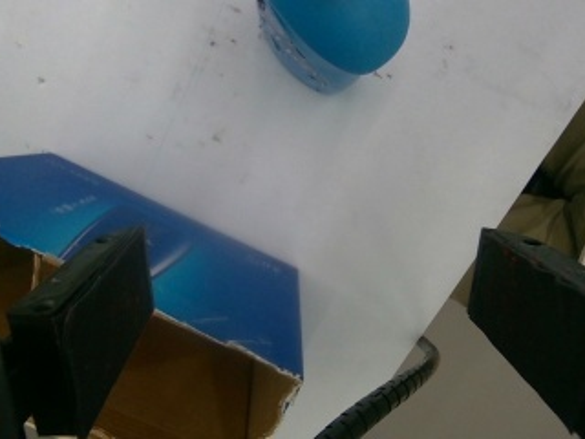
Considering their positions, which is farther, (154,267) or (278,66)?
(278,66)

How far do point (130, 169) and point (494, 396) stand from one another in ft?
3.635

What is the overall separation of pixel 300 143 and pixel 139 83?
0.145 m

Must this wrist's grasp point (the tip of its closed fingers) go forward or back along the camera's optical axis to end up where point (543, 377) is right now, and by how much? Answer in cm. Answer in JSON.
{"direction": "back", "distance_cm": 3.6}

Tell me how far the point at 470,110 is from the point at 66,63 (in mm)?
348

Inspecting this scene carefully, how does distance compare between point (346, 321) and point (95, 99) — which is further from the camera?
point (346, 321)

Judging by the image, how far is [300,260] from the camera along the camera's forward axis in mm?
374

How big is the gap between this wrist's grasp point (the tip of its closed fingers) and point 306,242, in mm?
257

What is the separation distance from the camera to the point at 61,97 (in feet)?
1.067

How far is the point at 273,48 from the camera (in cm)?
32.0

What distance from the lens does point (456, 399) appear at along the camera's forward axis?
3.465 feet

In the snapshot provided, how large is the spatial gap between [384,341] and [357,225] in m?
0.124

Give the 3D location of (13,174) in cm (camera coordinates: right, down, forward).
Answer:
(-18.9, -3.0, 25.7)

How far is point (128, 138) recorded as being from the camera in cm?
33.5

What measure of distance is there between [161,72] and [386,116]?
7.70 inches

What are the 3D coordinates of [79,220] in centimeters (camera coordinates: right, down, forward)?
(-13.3, 0.1, 24.0)

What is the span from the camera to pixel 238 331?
0.216m

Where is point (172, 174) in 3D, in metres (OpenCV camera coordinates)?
(-0.106, -0.039, 0.345)

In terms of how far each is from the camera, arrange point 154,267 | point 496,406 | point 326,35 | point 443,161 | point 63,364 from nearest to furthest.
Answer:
point 63,364
point 326,35
point 154,267
point 443,161
point 496,406

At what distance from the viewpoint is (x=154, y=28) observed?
0.316m

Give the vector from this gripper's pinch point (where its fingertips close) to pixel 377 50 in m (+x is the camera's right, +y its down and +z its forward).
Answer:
(0.035, -0.085, 0.069)

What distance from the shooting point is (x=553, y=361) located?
0.076 metres

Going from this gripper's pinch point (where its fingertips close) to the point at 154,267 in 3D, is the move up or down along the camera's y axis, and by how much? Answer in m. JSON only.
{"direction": "down", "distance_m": 0.021}

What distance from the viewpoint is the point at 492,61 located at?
1.139 feet

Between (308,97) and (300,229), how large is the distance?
0.381 ft

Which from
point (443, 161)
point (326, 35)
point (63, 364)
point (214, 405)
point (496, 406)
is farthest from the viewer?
point (496, 406)
